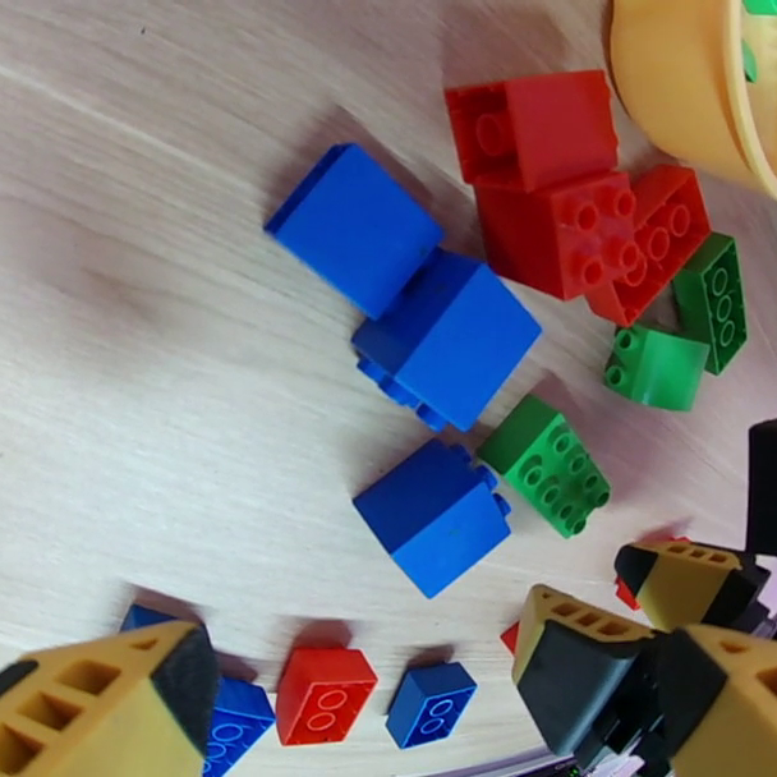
Suppose the robot spins its wrist half a turn around the camera's viewing axis. Would the green brick at (533,449) then appear right or left of the glossy blue plastic brick at (349,220)?

Left.

With focus locked on the green brick at (533,449), does the glossy blue plastic brick at (349,220) sit in front of the focus or behind the focus?

In front of the focus.

If one person said the green brick at (533,449) is left of the glossy blue plastic brick at (349,220) and another said the glossy blue plastic brick at (349,220) is left of the green brick at (533,449), which claim would be right, the first claim or the second claim?

The second claim.

If the camera focused exactly on the green brick at (533,449), would the glossy blue plastic brick at (349,220) be blurred because it lies in front of the focus or behind the focus?

In front of the focus.

With image rows numbered from the top starting at zero, is the row number of the glossy blue plastic brick at (349,220) smaller than that of the green brick at (533,449)?

Yes.

